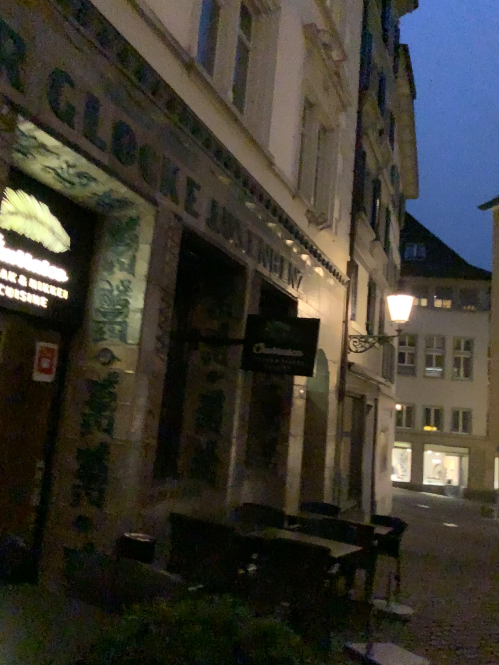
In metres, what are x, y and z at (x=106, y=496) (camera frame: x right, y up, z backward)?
(-1.07, -1.29, -4.16)

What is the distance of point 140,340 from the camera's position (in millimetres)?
4199

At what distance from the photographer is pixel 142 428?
420 cm

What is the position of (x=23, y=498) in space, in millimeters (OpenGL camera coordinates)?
(-1806, -1392, -4402)

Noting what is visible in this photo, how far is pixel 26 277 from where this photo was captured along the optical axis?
379 cm

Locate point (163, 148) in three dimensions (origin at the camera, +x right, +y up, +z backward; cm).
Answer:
(-70, 147, -454)

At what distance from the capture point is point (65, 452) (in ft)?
13.8

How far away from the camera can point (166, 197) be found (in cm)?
459

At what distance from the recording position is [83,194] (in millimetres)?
3930

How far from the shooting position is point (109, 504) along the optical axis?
13.7ft

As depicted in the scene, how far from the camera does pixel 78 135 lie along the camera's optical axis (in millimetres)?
3609

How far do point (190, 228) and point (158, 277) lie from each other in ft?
2.25

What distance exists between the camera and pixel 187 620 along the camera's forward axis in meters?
1.35

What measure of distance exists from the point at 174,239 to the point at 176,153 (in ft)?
2.42

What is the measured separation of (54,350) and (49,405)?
1.43ft
